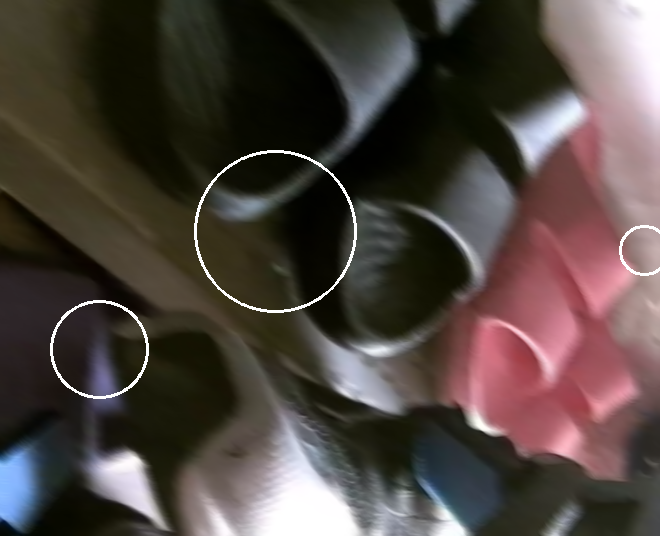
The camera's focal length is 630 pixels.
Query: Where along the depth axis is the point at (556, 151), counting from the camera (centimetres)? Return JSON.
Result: {"value_cm": 37.1}
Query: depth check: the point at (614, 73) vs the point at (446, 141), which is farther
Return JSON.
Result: {"value": "point at (614, 73)"}
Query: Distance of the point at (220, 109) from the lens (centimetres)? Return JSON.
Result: {"value_cm": 21.4}
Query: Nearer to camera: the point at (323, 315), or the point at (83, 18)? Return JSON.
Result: {"value": "point at (83, 18)"}
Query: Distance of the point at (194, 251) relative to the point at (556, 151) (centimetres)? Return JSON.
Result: {"value_cm": 24.1}
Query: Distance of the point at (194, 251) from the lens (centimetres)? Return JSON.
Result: {"value_cm": 24.7}
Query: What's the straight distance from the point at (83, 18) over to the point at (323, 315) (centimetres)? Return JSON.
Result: {"value_cm": 15.8}
